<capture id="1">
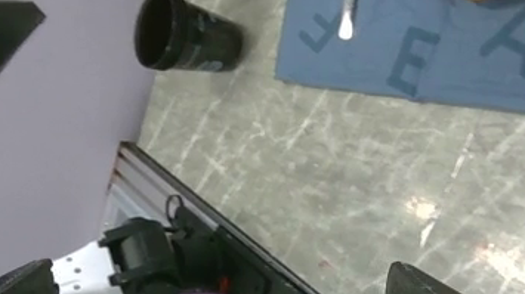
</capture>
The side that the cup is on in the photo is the left.
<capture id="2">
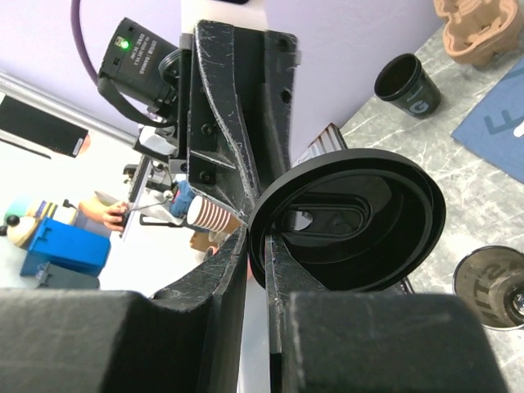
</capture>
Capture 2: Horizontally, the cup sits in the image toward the right.
